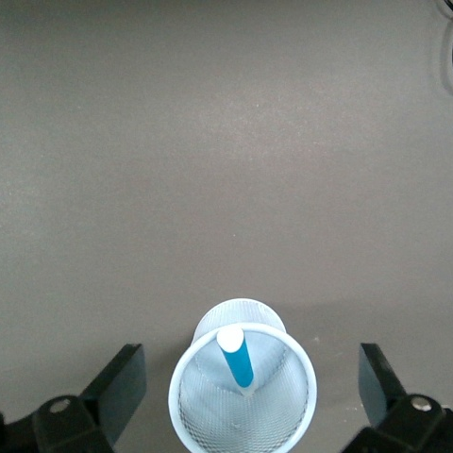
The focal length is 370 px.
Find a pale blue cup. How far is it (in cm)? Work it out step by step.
Location: (243, 435)
Endpoints: (173, 375), (315, 375)
Apparent size = 315 - 173 = 142 px
Actual size ≈ 8.6 cm
Depth = focal length * actual size / apparent size = 370 * 8.6 / 142 = 22.4 cm
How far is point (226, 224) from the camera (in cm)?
31.3
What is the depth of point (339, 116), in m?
0.328
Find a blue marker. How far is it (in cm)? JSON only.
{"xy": [239, 357], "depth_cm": 21.6}
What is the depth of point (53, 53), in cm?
29.5
